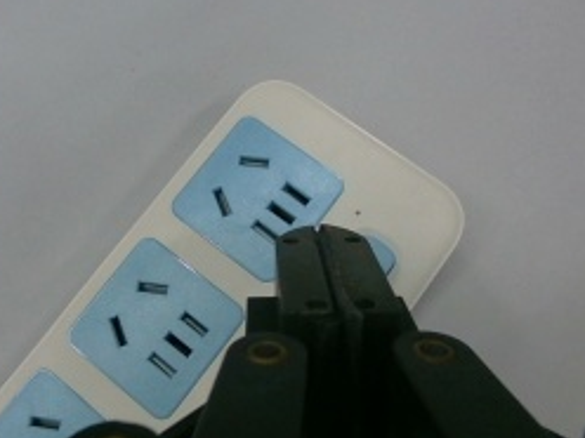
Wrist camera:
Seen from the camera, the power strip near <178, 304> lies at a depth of 0.128 m.
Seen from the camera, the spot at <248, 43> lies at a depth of 0.180 m.
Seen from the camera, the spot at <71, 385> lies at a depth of 0.124 m.
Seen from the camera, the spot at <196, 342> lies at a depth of 0.126 m.
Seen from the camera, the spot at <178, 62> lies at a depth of 0.179 m.
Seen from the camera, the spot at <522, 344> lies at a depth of 0.154 m.
